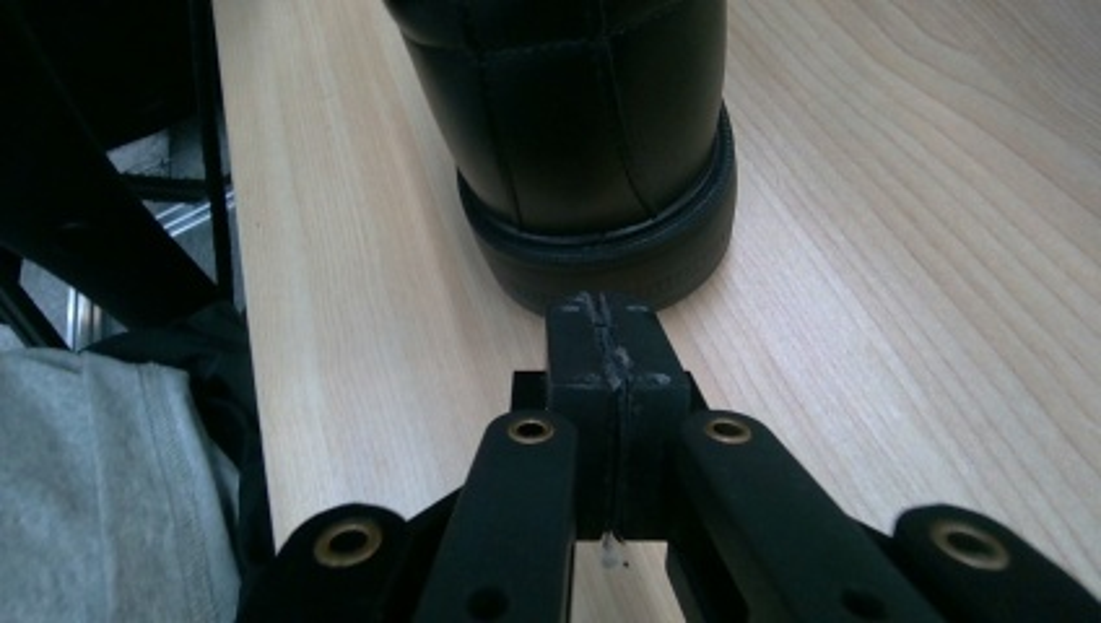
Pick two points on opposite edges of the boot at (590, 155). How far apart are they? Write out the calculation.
Physical size ≈ 7.2 cm
Edges: (453, 155), (733, 155)
Size in the image = 733 − 453 = 280 px
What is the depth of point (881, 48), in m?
0.187
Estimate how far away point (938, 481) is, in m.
0.132
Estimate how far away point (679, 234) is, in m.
0.140
